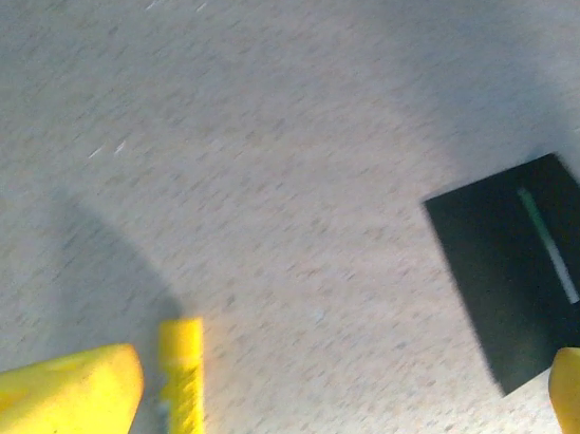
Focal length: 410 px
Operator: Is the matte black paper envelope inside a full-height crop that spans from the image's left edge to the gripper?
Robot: no
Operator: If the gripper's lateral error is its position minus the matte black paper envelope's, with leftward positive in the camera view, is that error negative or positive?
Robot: positive
